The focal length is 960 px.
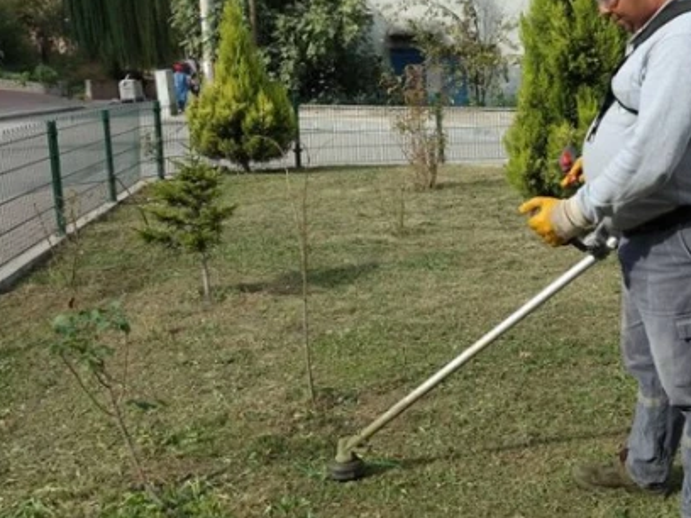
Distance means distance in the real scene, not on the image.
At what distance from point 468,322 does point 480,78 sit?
1547 cm

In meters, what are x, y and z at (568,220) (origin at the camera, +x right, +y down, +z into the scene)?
(0.61, -0.10, 2.59)

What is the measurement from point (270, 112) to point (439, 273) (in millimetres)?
5767

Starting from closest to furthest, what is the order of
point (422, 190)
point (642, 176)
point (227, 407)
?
point (642, 176) < point (227, 407) < point (422, 190)

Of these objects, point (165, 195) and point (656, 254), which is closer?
point (656, 254)

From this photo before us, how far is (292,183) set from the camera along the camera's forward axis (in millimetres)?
10818

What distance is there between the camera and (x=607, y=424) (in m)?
3.78

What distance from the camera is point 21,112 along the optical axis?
28920 millimetres

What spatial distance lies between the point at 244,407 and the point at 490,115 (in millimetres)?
10675

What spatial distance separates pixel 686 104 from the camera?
227cm

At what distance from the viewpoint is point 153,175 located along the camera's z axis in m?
12.0

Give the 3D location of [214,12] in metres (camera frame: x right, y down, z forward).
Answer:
(-2.61, -4.92, 19.22)

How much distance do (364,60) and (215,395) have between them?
1944 centimetres

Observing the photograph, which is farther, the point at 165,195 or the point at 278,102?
the point at 278,102

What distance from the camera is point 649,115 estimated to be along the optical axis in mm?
2318

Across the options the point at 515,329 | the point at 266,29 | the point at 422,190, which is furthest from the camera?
the point at 266,29

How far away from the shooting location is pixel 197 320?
5587 millimetres

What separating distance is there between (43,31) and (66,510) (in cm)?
4571

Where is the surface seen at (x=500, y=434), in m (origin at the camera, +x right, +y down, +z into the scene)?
(0.61, 0.69, 3.76)

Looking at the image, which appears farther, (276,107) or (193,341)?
(276,107)

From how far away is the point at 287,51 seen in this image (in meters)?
21.7

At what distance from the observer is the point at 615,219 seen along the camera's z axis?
253 centimetres

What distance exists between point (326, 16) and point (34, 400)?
1773 cm
